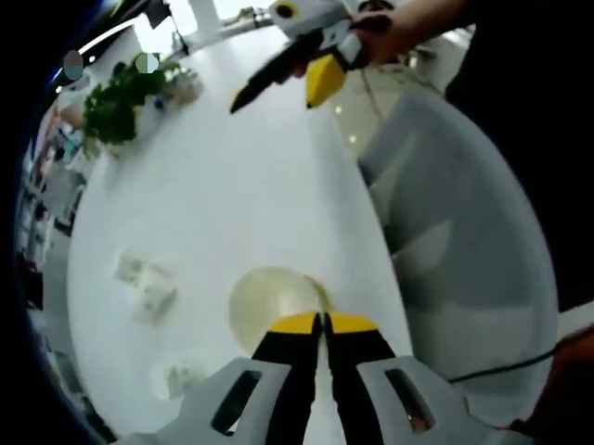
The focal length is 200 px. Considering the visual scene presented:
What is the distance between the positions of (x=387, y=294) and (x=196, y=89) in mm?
754

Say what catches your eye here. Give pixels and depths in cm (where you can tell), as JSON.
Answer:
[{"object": "grey chair", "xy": [464, 241], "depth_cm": 18.1}, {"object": "paper cup", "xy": [269, 301]}, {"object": "white table", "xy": [251, 185], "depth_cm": 29.9}, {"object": "potted green plant", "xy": [116, 102]}]

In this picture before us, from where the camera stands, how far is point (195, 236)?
0.274 metres

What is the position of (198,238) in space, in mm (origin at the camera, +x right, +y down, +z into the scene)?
(-190, 17, 272)

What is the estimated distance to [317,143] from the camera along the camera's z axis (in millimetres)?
323

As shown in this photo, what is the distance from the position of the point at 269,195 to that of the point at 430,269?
25.6 cm

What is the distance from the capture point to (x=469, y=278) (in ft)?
0.571

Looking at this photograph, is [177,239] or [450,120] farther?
[177,239]

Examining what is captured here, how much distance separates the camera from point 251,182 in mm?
302

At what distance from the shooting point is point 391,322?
216 mm

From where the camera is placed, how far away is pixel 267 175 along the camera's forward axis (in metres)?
0.304

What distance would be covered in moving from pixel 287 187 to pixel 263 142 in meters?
0.121

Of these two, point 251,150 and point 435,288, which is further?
point 251,150

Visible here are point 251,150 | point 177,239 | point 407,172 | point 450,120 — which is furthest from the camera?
point 251,150

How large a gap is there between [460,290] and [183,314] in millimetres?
385

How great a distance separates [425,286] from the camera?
241 millimetres

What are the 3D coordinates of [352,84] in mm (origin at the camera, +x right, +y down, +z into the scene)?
(365, -1520, 1670)

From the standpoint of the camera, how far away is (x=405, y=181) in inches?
9.93
